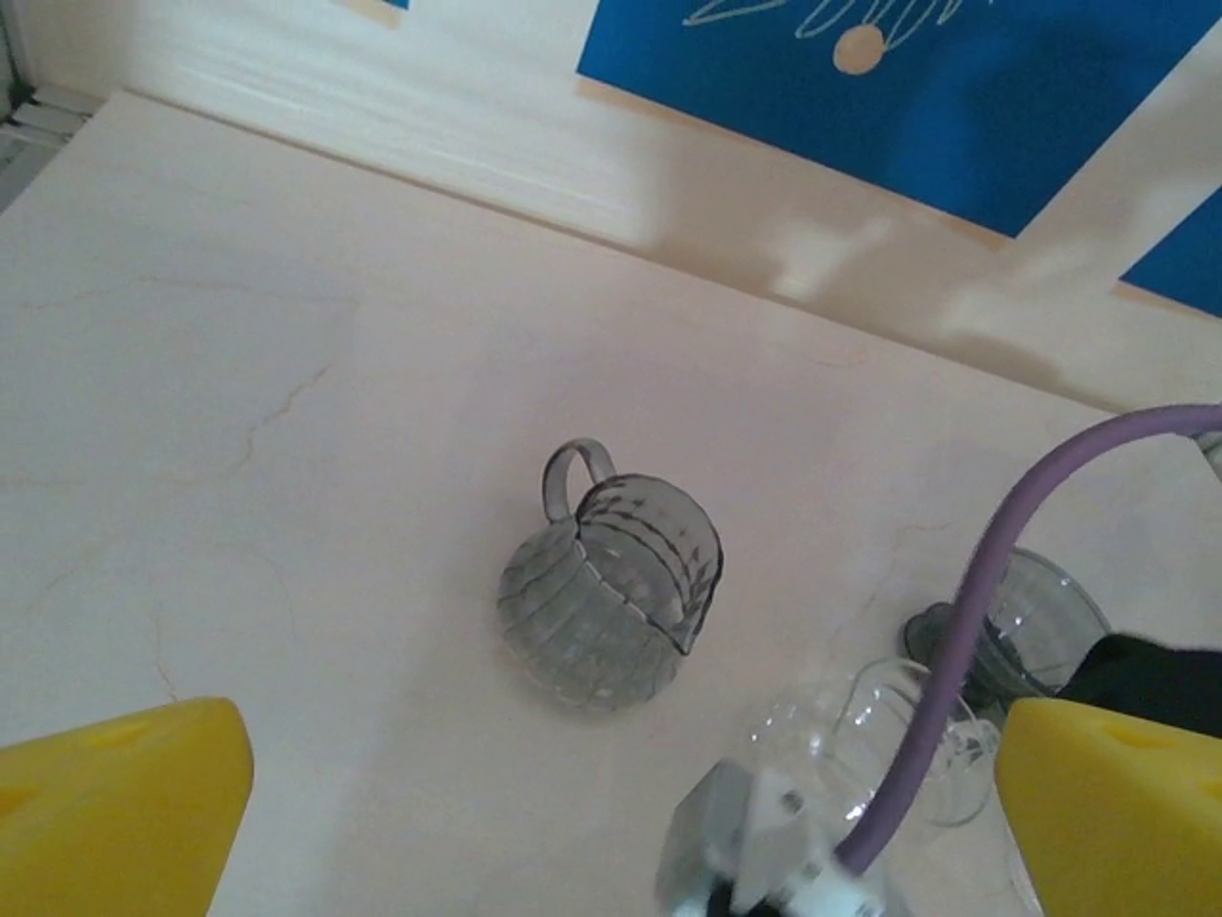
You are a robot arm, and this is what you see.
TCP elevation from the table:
0.286m
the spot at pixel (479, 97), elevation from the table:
0.083m
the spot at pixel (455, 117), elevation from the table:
0.062m
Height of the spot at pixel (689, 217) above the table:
0.044m
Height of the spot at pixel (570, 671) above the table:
0.032m
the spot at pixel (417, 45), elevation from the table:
0.105m
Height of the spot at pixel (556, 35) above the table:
0.146m
